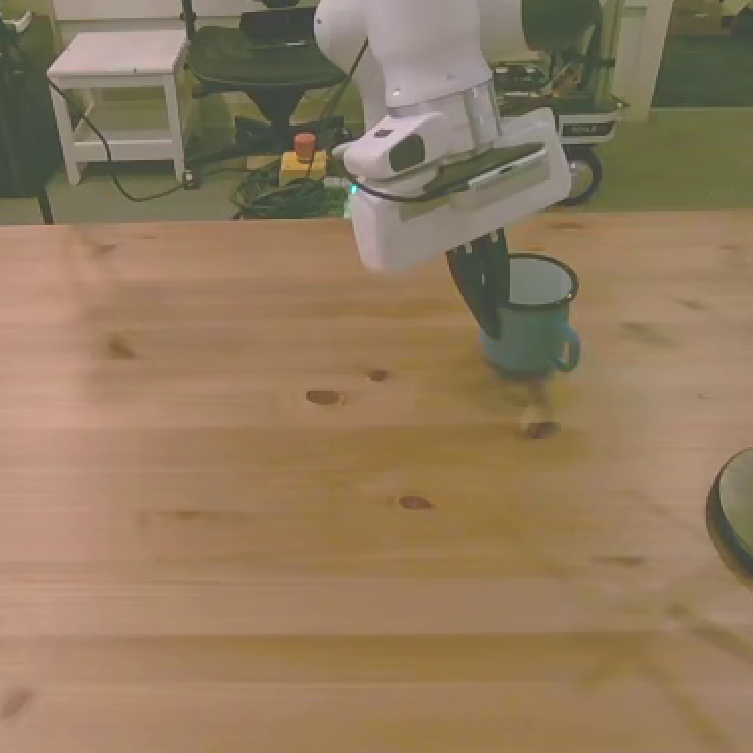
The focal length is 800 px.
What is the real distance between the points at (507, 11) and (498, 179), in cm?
13.4
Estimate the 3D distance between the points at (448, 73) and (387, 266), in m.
0.156
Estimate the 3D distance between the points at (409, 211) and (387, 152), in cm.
5.6
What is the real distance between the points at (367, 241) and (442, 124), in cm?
10.8
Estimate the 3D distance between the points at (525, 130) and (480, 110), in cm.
6.9
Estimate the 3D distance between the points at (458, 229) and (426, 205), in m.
0.037
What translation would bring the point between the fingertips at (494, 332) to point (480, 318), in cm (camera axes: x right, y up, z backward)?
-1.6, 1.3, 1.2
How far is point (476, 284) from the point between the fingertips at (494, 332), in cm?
5.8
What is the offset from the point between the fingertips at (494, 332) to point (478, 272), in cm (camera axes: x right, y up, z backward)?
-2.2, 5.4, 3.2
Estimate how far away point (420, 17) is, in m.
0.591
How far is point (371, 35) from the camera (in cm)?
62.3
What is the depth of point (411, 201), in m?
0.645
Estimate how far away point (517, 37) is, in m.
0.654
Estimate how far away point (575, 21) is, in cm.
63.4
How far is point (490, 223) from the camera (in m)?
0.672
